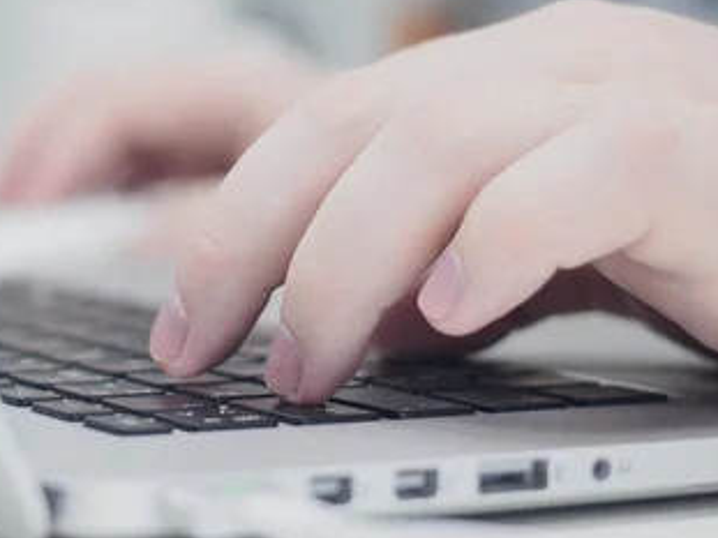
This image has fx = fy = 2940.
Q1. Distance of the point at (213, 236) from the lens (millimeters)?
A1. About 546 mm.

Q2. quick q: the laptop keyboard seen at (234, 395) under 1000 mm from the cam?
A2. Yes.

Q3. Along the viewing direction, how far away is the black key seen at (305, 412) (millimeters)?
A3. About 522 mm.

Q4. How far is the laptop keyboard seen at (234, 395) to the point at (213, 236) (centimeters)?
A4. About 3.0 cm.

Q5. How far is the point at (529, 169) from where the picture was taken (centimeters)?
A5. About 50.4 cm.

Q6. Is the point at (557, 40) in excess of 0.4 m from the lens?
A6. Yes.

